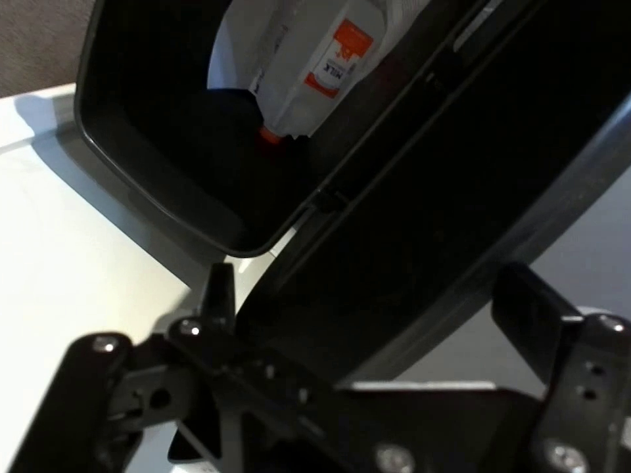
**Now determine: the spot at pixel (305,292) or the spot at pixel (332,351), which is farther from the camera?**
the spot at pixel (305,292)

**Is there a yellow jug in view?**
nope

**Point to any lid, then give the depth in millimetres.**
(413,224), 368 mm

